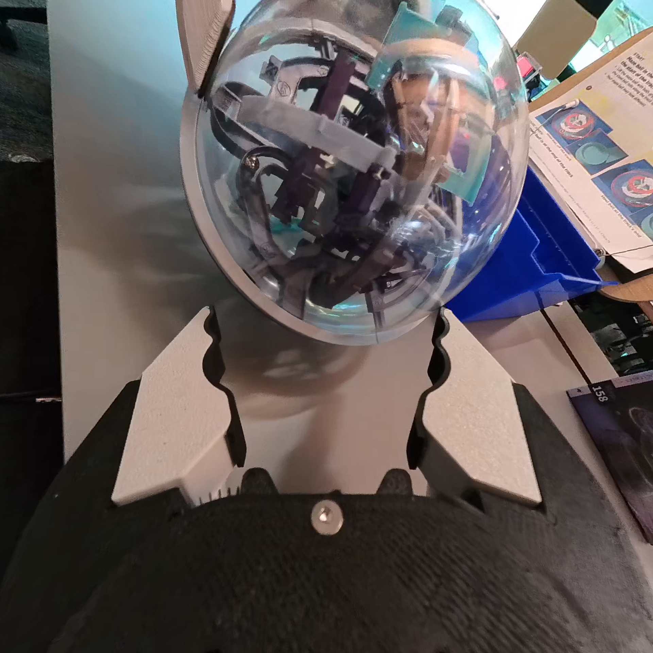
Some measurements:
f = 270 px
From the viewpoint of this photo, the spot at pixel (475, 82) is 9.0 cm away.
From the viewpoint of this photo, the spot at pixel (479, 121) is 9.1 cm away.
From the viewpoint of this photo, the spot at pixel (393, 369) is 21.9 cm away.
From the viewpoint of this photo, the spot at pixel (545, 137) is 39.9 cm away.
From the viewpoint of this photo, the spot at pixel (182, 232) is 17.6 cm away.
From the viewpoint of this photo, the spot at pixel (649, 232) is 33.6 cm away.
